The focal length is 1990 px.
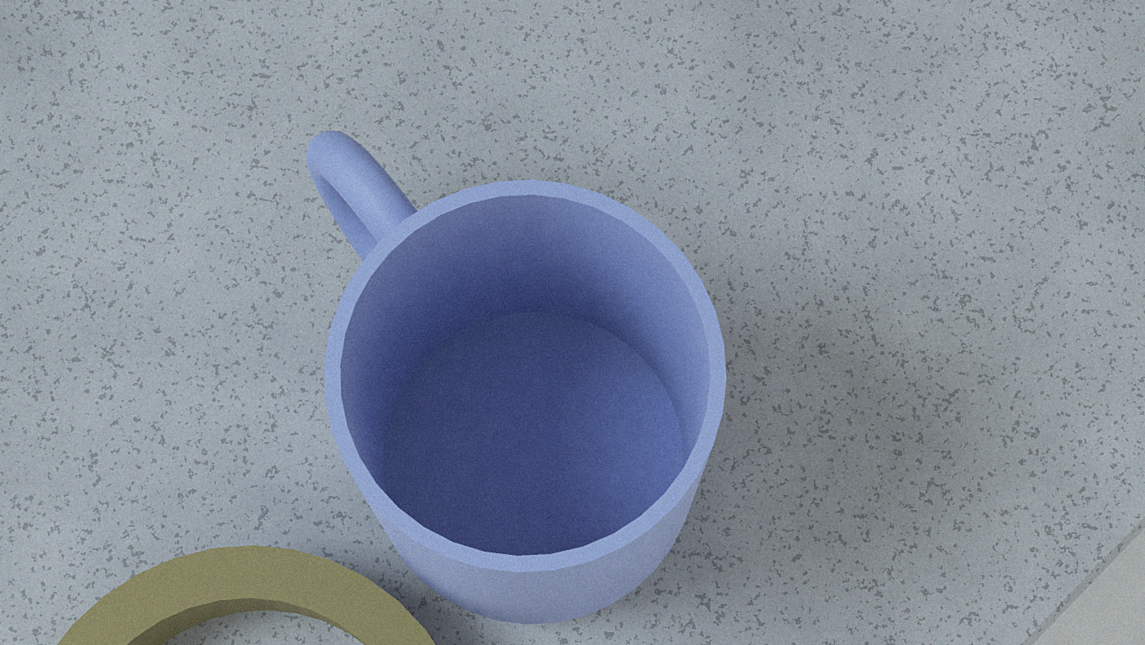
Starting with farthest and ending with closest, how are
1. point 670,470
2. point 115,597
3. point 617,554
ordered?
point 670,470
point 115,597
point 617,554

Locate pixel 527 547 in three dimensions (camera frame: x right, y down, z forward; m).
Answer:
(-0.010, 0.051, 0.450)

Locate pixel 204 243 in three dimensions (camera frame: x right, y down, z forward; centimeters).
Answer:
(-8.7, -1.9, 47.2)

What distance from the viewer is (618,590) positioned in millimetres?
432

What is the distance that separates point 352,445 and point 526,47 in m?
0.151

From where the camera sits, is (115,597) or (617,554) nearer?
(617,554)

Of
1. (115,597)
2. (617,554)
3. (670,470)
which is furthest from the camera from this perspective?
(670,470)

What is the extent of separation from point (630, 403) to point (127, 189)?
131 mm

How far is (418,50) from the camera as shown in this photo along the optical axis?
0.485 meters

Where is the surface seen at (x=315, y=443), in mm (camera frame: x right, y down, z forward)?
(-60, 28, 460)

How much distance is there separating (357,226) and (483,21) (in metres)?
0.076

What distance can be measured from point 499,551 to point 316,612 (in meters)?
0.046

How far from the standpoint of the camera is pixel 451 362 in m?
0.461

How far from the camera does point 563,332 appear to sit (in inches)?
18.22

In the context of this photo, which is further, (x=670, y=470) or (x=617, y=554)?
(x=670, y=470)

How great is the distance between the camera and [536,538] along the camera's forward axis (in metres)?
0.451

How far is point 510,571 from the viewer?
361mm

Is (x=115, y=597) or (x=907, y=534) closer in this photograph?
(x=115, y=597)

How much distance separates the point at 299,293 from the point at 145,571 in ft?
0.256

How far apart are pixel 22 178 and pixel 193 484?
86 mm

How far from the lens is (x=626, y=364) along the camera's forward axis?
461mm

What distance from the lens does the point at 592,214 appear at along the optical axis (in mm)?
383

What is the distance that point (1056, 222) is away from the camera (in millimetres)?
474
